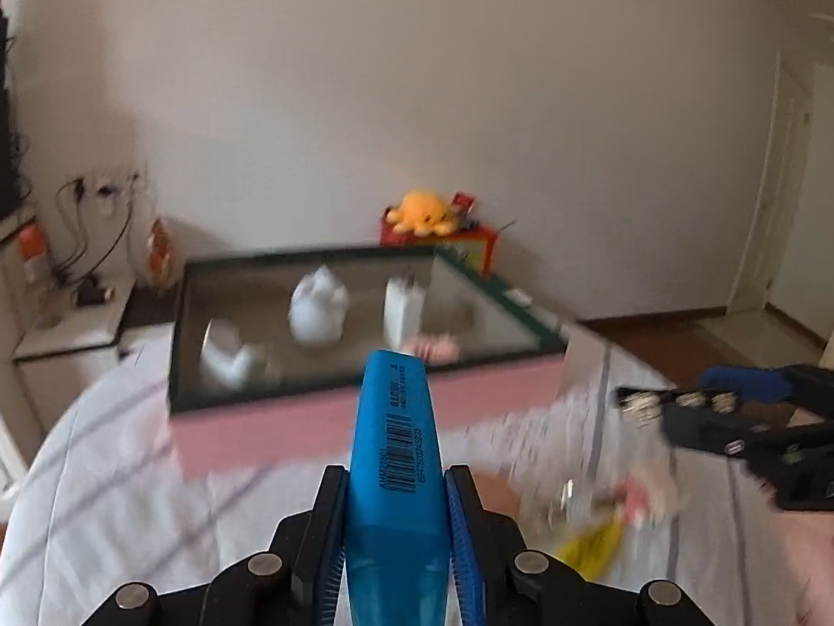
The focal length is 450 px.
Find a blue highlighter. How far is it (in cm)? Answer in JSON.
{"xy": [396, 489], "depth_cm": 10.6}
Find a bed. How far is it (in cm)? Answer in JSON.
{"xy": [115, 525], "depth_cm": 20.6}
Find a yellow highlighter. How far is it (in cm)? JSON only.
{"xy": [591, 543], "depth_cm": 21.2}
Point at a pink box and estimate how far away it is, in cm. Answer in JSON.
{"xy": [331, 417], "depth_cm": 26.7}
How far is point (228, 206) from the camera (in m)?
1.198
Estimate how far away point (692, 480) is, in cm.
27.1
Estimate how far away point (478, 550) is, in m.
0.079
